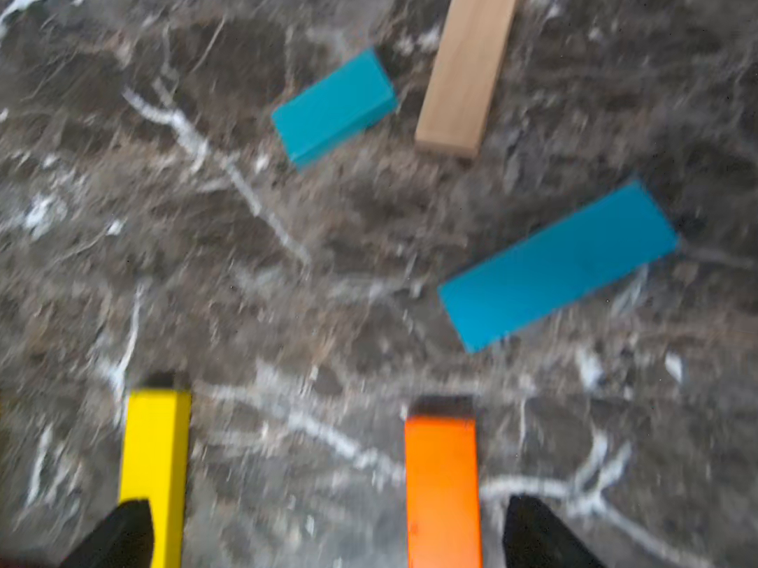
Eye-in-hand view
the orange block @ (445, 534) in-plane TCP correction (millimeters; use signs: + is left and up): (-49, -95)
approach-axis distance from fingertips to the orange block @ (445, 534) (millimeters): 61
